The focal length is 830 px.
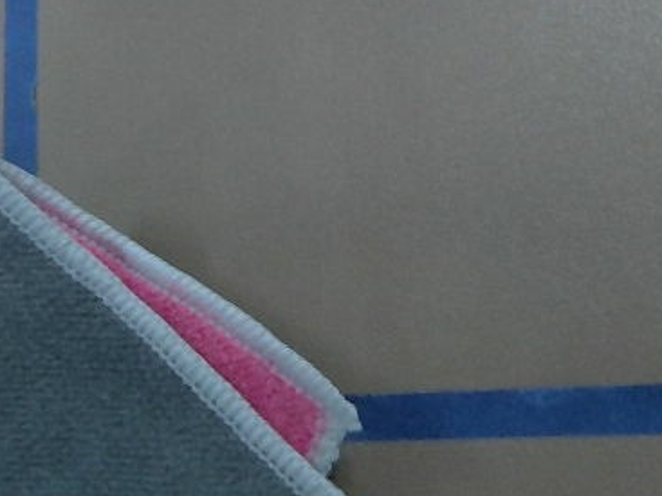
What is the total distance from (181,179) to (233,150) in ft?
0.050

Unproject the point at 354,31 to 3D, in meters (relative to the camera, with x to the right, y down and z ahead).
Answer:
(0.006, -0.053, 0.200)

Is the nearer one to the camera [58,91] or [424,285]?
[424,285]

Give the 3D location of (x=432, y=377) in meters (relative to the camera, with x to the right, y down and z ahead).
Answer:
(0.022, 0.028, 0.187)

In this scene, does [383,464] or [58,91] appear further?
[58,91]

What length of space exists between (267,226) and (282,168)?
14 millimetres

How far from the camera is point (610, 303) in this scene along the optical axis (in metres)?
0.180

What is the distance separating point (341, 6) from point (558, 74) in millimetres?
55

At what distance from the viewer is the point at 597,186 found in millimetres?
183

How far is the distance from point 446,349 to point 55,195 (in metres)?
0.103

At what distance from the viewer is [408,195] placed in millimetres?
193

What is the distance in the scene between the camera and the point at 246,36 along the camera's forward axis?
0.677 ft

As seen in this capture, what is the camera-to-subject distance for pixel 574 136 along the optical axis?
18.6 cm

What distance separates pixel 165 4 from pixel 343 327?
0.096 metres

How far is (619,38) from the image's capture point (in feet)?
0.609

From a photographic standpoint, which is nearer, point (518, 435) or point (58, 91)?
point (518, 435)

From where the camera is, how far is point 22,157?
21.7 cm

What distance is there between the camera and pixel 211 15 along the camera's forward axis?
8.23 inches

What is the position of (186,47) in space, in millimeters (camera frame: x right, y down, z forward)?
(-37, -51, 210)

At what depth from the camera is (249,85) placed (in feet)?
0.671
